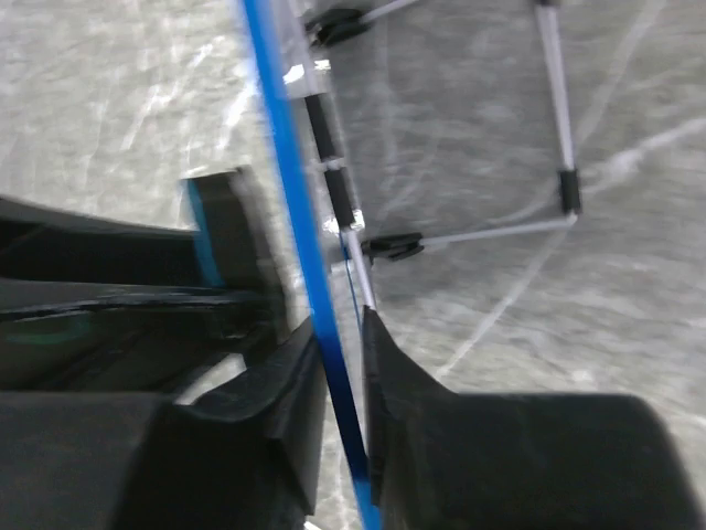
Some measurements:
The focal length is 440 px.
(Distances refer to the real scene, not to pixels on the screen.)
If I drew a straight line from point x=419, y=341 to point x=28, y=76, how long would it be? Tell me briefly. -> ~50 centimetres
depth from camera for point x=632, y=320
Tell me briefly. -> Somewhere near 26 centimetres.
What's the depth of point x=419, y=341 in this frame? Tell me briefly. -> Its depth is about 34 centimetres.
